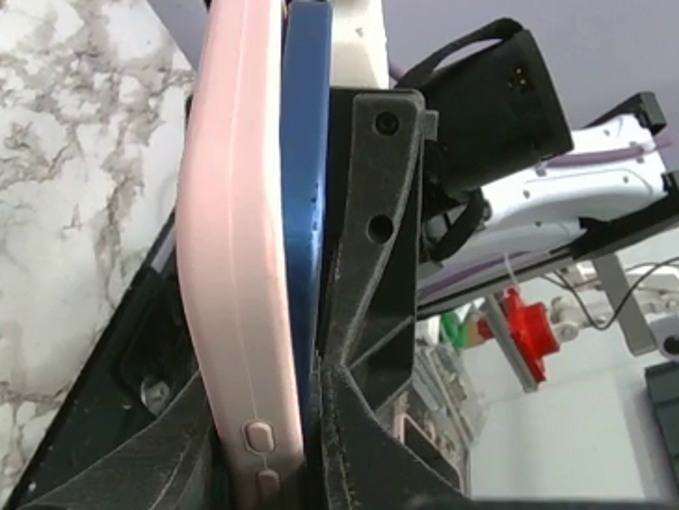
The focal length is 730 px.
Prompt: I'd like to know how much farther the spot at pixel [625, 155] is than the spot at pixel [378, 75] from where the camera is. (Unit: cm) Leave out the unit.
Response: 24.0

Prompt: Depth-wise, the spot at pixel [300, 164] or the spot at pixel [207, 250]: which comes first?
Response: spot at pixel [207, 250]

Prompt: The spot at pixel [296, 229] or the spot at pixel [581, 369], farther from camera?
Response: spot at pixel [581, 369]

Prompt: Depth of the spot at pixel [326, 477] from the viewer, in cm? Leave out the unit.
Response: 8.5

